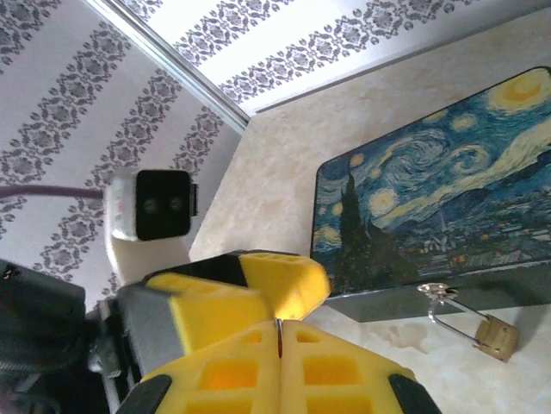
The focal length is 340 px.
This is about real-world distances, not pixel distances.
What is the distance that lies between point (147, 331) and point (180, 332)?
0.02 m

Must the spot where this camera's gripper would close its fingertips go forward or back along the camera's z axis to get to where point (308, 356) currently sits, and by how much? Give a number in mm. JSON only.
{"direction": "back", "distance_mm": 23}

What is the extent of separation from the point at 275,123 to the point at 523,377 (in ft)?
2.02

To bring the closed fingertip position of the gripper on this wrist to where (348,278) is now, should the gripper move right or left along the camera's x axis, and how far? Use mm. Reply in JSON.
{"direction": "right", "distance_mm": 65}

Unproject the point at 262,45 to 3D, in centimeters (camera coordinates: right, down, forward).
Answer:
(-3.0, -31.9, 66.2)

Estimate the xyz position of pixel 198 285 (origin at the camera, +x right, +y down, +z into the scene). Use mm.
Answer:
(-35, 35, 151)

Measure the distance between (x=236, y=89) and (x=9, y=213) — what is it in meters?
0.53

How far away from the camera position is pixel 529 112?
10.66 inches

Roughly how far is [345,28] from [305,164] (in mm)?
237

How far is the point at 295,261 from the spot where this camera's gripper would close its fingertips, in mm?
98

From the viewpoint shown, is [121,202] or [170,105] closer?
[121,202]

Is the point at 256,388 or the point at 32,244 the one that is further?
the point at 32,244

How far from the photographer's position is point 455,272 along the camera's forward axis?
0.25m

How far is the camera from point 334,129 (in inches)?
23.21

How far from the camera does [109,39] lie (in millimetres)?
696

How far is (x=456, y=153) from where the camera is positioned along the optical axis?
298mm

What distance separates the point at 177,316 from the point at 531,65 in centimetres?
47.3

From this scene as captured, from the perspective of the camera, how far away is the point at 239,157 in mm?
792

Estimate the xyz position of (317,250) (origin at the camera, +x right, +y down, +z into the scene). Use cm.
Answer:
(4.3, 4.6, 35.8)

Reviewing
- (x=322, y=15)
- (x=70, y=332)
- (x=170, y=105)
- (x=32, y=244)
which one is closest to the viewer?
(x=70, y=332)

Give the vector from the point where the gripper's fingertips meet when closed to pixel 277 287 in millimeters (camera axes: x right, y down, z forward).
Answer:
(-1, 11, 100)

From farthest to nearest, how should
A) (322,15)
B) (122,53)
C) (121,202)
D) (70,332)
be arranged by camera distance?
(122,53) → (322,15) → (70,332) → (121,202)

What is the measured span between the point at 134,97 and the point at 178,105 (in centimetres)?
10.2

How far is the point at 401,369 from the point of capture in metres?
0.07

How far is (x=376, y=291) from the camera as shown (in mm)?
289

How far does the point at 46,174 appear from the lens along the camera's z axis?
619 millimetres

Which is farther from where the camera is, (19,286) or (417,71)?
(417,71)
